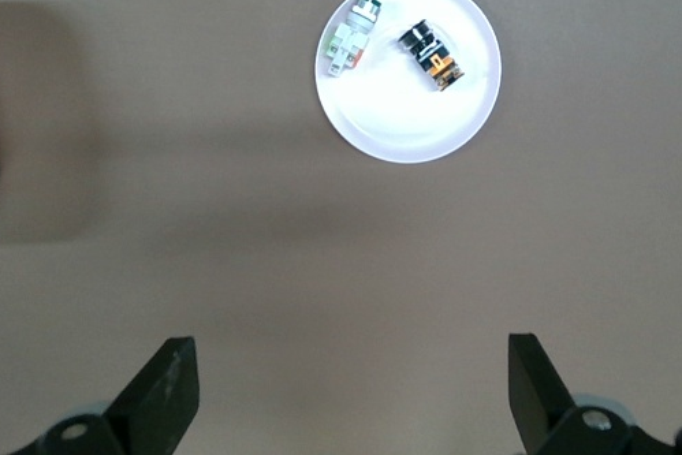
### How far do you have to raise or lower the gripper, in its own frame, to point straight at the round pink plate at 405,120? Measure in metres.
0.047m up

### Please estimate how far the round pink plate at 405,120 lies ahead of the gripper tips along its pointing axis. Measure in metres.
0.395m

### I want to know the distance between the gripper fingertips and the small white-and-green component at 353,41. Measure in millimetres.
382mm

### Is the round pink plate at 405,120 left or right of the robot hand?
right

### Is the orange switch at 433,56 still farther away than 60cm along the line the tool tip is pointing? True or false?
false

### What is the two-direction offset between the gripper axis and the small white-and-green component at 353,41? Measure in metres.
0.018m left; 0.125m up

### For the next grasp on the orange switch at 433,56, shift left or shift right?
right

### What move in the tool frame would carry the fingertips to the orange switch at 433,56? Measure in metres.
0.059m right; 0.111m up; 0.358m forward

